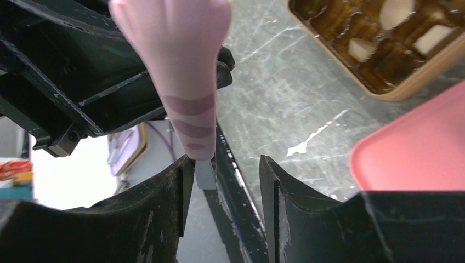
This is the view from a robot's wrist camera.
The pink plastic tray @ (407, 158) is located 21.9cm from the end effector's fingertips.
